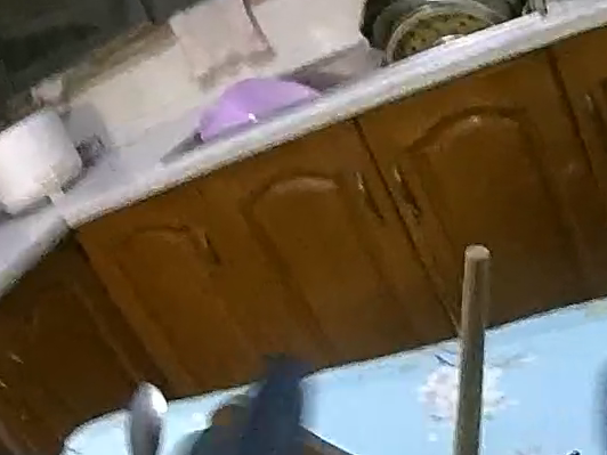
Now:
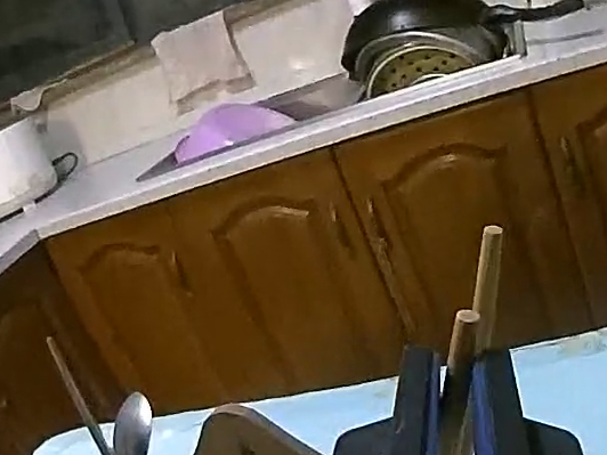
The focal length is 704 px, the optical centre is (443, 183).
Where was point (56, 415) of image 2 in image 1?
[91, 398]
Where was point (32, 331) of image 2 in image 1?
[66, 316]
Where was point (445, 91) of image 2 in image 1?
[465, 54]
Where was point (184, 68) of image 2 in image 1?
[203, 46]
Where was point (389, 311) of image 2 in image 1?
[421, 276]
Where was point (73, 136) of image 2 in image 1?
[97, 120]
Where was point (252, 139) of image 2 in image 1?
[275, 113]
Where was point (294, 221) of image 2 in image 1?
[322, 192]
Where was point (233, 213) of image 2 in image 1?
[260, 188]
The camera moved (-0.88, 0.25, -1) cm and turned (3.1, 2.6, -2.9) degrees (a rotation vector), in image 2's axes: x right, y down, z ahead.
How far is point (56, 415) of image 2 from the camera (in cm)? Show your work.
Match in image 1: (91, 398)
Lens distortion: too large to triangulate
Depth ≈ 116.4 cm
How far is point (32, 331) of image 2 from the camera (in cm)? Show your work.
Match in image 1: (66, 316)
Lens distortion: too large to triangulate
Depth ≈ 118.0 cm
